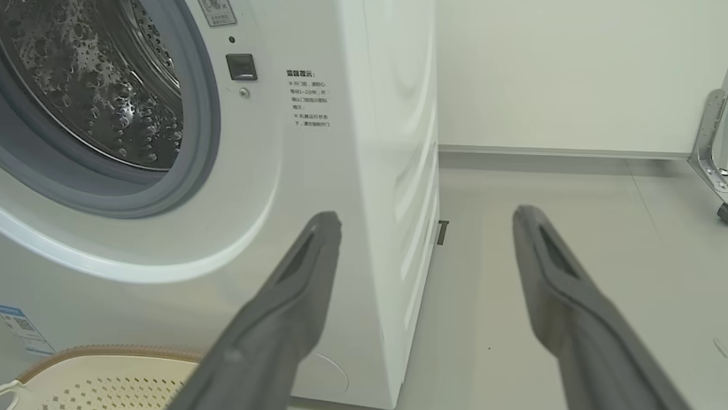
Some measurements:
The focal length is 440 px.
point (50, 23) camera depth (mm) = 583
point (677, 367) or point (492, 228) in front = point (677, 367)
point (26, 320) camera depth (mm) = 674
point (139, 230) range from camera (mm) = 525
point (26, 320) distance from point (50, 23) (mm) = 401
